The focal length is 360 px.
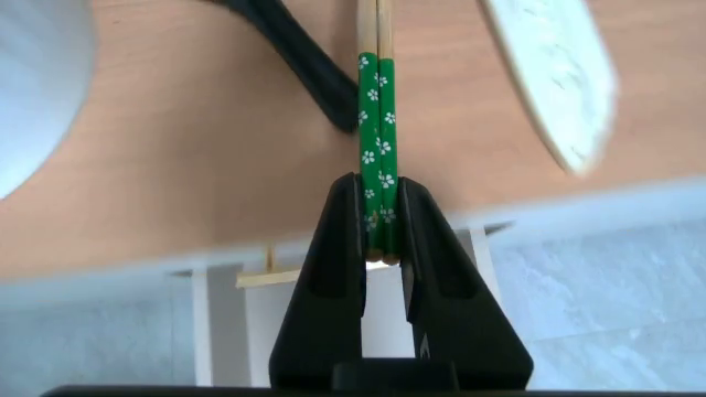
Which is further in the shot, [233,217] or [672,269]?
[672,269]

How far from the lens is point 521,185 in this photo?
170 millimetres

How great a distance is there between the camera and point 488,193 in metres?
0.169

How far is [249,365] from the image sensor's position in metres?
0.535

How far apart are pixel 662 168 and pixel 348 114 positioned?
15.4 centimetres

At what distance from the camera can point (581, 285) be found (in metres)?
0.866

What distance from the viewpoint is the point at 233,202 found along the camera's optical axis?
172mm

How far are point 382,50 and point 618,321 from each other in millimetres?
1031

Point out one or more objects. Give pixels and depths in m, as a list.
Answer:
- white utensil (551, 78): 0.178 m
- black spoon (292, 50): 0.186 m

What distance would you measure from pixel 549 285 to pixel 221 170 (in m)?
0.913

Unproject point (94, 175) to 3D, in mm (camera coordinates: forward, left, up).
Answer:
(179, 128, 11)

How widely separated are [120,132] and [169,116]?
0.026 m

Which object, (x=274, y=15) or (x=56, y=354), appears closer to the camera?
(x=274, y=15)

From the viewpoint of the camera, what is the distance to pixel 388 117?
14.5cm

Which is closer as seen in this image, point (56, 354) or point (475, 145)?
point (475, 145)

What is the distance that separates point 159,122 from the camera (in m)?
0.185

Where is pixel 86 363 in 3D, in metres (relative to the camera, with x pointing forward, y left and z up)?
(0.884, 0.653, -0.409)

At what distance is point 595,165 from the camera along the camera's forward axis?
0.171 meters
